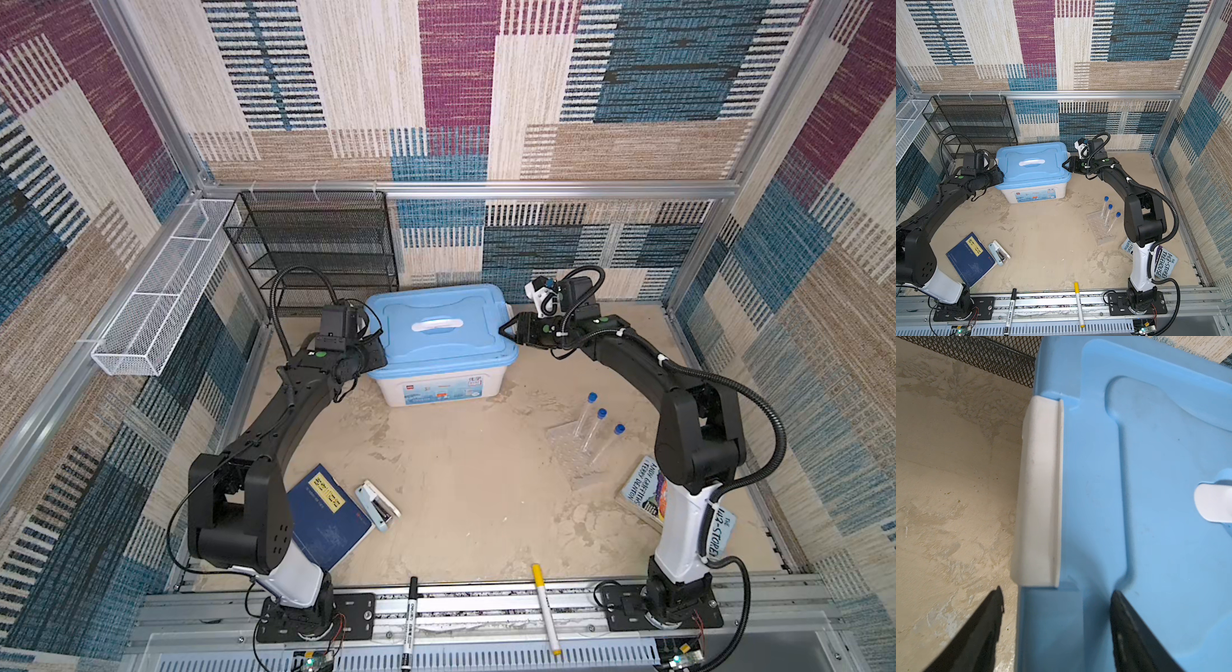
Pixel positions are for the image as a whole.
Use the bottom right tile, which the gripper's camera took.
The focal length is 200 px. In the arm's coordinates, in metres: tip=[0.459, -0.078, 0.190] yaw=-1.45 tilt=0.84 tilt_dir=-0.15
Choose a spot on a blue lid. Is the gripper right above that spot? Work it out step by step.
Blue lid: at (1182, 441)
Going straight down, the gripper lands at: (1054, 603)
Error right in the image ≈ 0.089 m
Error up in the image ≈ 0.091 m
Image right, in the arm's axes = (cos(yaw), sin(yaw)) = (cos(-1.45), sin(-1.45)) = (0.121, -0.993)
Image up, in the arm's axes = (-sin(yaw), cos(yaw)) = (0.993, 0.121)
Move = error right · image right + error up · image up = 0.089 · (0.121, -0.993) + 0.091 · (0.993, 0.121) = (0.101, -0.077) m
Goal = tip + move = (0.459, -0.078) + (0.101, -0.077) = (0.560, -0.155) m
Length of the move = √(0.101² + (-0.077)²) = 0.127 m
Lined up (within 0.02 m)? 0.127 ≥ 0.02, so no
